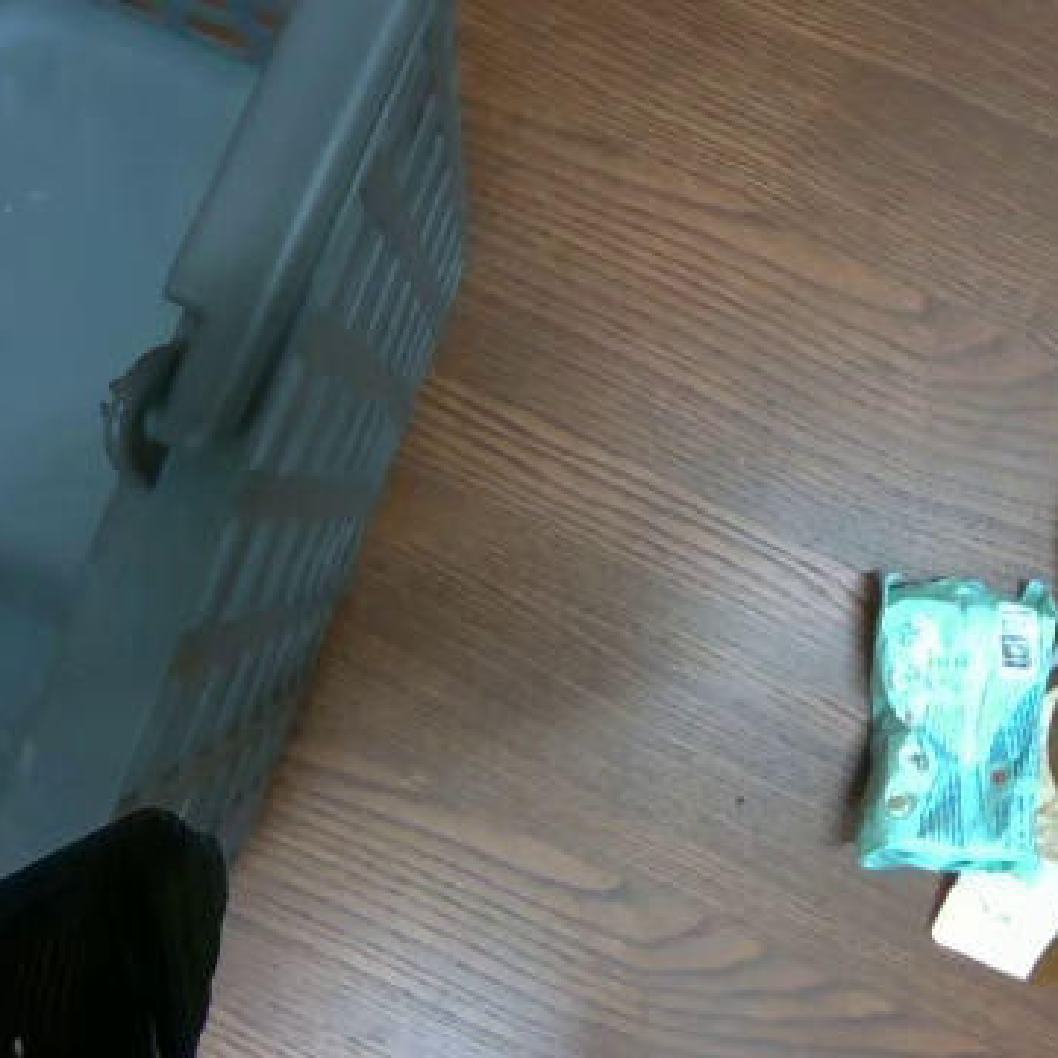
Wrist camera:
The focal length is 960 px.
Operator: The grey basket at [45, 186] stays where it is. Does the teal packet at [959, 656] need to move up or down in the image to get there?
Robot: up
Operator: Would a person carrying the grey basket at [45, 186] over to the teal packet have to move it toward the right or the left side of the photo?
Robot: right
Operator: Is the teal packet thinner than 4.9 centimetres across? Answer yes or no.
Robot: no
